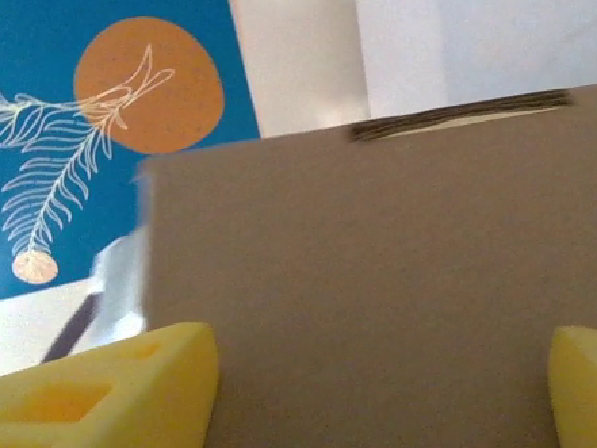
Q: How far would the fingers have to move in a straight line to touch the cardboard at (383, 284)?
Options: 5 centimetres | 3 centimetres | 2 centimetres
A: 2 centimetres
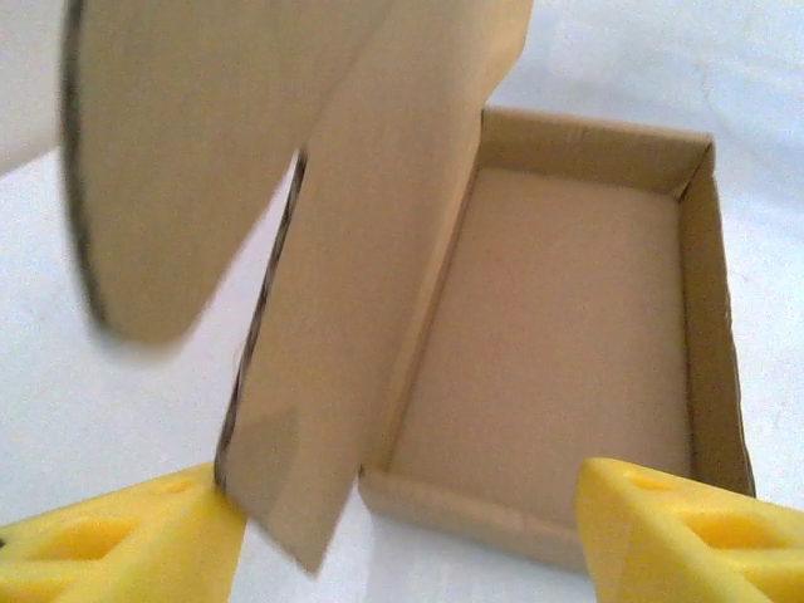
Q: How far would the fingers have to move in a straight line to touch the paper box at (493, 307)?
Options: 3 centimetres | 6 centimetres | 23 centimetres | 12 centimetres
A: 23 centimetres
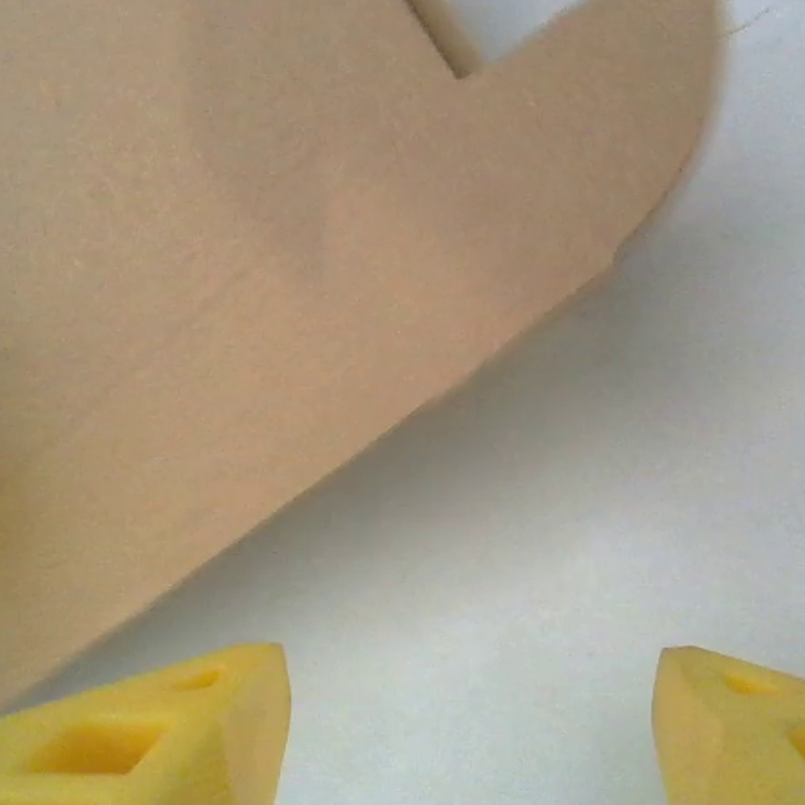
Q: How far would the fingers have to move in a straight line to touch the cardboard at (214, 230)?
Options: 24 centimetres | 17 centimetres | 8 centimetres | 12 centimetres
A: 12 centimetres
